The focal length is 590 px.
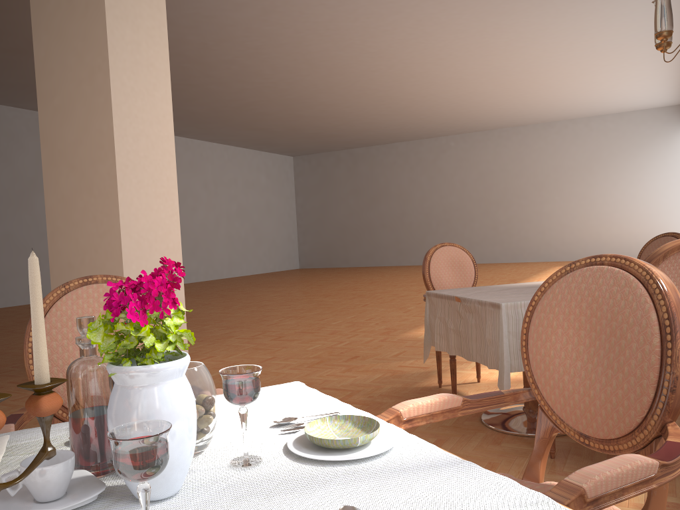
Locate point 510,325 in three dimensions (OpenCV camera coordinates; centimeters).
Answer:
(74, 27, 256)

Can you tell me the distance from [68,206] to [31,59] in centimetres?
553

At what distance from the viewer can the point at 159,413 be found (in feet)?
2.32

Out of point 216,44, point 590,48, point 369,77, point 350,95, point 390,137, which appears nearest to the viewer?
point 216,44

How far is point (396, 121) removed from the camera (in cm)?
1559

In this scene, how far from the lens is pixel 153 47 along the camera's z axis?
4.96 m

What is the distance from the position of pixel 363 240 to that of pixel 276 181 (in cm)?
358

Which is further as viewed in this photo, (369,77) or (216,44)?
(369,77)

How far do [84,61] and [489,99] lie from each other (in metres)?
10.7

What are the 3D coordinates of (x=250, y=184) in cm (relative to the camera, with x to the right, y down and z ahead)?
(-285, -246, 1877)

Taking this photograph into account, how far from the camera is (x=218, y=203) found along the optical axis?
17.3 metres

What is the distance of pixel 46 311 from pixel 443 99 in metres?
12.8

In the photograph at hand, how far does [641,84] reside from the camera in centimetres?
1281

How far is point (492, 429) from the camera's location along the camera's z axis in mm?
2952

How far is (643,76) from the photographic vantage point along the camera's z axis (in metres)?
12.1

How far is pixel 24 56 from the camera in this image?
8911mm

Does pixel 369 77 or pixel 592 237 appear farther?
pixel 592 237

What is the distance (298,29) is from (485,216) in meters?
10.9

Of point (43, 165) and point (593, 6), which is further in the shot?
point (593, 6)

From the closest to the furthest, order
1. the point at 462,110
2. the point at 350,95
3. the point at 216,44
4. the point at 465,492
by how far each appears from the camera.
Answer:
the point at 465,492
the point at 216,44
the point at 350,95
the point at 462,110

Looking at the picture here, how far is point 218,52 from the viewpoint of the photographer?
363 inches

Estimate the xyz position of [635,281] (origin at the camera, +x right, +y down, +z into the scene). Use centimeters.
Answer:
(58, 4, 116)

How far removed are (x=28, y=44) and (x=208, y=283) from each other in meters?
8.21
